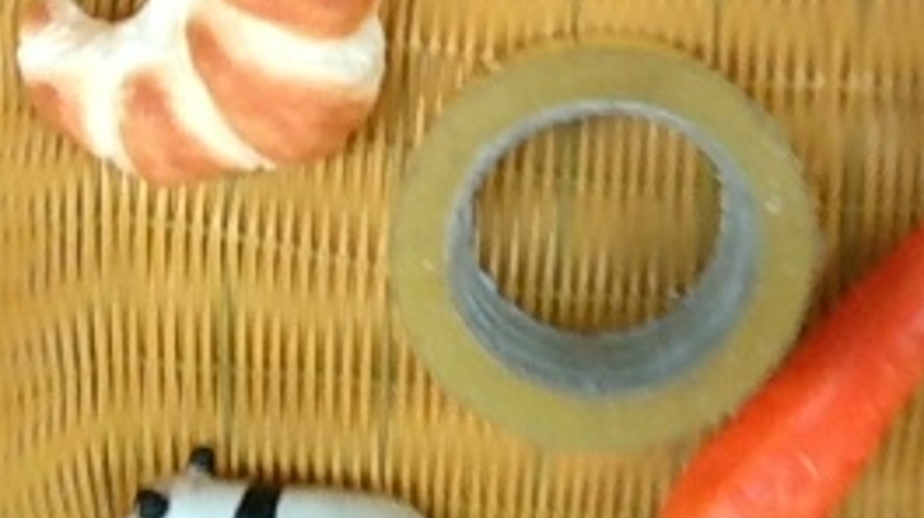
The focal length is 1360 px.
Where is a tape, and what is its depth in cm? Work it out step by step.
Location: (656, 383)
Edges: (393, 245), (817, 245)
Apparent size = 817 - 393 = 424 px
True size ~ 11.2 cm
Distance from the camera = focal length * true size / apparent size = 1360 * 11.2 / 424 = 35.9 cm
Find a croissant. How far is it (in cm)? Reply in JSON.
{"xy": [250, 61], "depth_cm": 34.8}
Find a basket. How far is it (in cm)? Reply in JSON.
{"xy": [103, 323], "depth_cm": 39.9}
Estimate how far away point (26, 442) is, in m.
0.38
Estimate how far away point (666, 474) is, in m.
0.42
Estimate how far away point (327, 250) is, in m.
0.41
